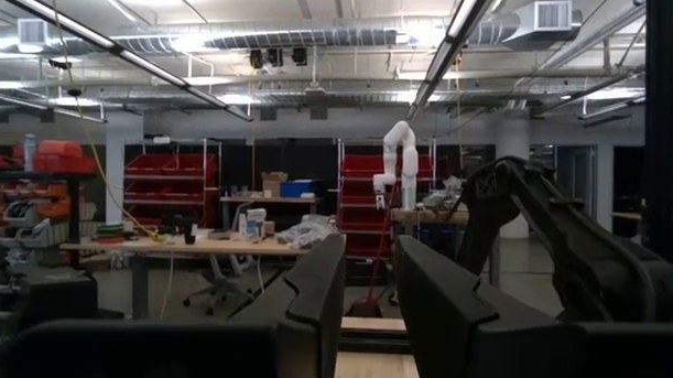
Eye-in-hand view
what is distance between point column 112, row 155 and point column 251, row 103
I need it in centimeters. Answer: about 204.8 centimeters
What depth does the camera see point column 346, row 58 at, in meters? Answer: about 4.564 meters
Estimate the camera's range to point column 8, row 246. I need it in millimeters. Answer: about 2207 millimeters
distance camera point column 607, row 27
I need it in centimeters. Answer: about 334.0 centimeters
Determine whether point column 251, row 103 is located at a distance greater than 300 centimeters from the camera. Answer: yes
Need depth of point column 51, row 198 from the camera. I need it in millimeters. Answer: about 2313 millimeters
